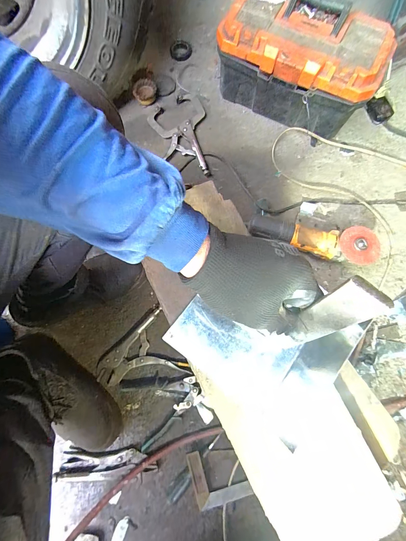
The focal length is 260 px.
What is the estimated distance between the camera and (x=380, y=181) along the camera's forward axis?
722mm

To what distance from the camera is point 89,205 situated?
0.665 feet

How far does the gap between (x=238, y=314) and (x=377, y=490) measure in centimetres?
26.8

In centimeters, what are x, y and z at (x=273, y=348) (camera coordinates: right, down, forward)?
(9.2, 10.2, 35.3)

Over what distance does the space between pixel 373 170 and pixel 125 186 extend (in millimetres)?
780

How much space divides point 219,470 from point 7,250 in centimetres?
58.4

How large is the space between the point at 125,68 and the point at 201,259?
64.1cm

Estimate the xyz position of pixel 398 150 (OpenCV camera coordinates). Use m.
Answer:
(0.554, -0.343, 0.745)

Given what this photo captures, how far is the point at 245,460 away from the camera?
33.3 centimetres

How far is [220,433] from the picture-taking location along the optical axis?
59.4 centimetres

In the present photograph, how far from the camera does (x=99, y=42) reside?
547mm

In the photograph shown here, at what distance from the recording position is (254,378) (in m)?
0.35

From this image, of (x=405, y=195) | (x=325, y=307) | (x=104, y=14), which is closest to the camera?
(x=325, y=307)

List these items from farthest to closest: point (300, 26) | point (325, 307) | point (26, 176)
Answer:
1. point (300, 26)
2. point (325, 307)
3. point (26, 176)

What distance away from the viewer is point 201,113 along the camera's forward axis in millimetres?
750

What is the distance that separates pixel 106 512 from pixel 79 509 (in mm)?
62

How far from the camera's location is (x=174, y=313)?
1.188ft

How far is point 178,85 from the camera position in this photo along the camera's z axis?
778 mm

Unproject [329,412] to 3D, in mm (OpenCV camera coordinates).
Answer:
(157, 177, 343)

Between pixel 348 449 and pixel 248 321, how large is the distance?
0.744 ft

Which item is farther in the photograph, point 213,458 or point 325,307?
point 213,458

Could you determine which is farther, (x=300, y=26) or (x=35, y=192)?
(x=300, y=26)

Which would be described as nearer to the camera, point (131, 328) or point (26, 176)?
point (26, 176)
